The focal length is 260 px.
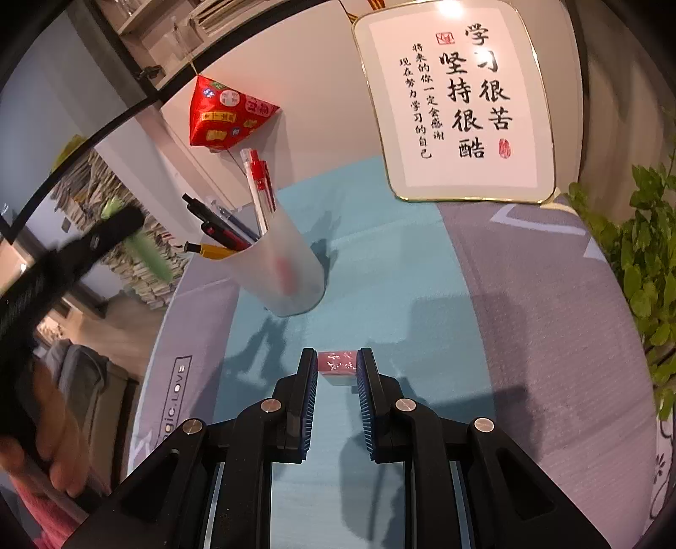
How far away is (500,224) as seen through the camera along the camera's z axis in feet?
0.69

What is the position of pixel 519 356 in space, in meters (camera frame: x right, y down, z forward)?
(0.129, 0.048, 0.147)

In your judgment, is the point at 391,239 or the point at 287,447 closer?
the point at 287,447

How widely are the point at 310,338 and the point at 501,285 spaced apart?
17.2 centimetres

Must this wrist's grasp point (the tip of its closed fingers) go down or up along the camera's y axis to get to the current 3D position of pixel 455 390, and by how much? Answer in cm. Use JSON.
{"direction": "down", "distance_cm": 3.4}

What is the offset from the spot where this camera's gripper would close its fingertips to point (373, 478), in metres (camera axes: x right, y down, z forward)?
(0.024, 0.092, 0.012)

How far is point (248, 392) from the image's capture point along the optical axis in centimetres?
22.3

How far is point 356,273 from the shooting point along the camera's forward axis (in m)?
0.25

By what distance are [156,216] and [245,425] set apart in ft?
2.89

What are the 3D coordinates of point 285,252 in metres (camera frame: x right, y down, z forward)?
(-0.041, -0.029, 0.208)

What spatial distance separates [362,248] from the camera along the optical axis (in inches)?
10.58

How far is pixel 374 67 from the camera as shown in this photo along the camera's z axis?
0.20 meters

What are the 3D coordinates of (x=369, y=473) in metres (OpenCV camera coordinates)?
(0.023, 0.126, 0.144)

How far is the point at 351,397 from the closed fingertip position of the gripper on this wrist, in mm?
72

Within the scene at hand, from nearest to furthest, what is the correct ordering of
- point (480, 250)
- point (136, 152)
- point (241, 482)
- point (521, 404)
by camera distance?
point (241, 482) → point (521, 404) → point (480, 250) → point (136, 152)

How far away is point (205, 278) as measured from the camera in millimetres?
370

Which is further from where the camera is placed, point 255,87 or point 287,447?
point 255,87

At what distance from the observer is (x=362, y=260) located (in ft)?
0.85

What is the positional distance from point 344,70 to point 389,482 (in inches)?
25.02

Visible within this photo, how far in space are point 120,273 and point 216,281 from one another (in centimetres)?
141.2

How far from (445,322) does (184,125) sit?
2.383ft

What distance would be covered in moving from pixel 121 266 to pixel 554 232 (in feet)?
5.71

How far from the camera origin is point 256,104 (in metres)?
0.43

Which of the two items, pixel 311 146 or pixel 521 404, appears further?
pixel 311 146

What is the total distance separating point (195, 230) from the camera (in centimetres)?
73.3

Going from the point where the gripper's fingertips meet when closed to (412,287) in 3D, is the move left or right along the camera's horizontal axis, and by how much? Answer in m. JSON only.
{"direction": "right", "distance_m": 0.064}

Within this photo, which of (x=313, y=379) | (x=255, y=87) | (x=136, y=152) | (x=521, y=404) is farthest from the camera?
(x=136, y=152)
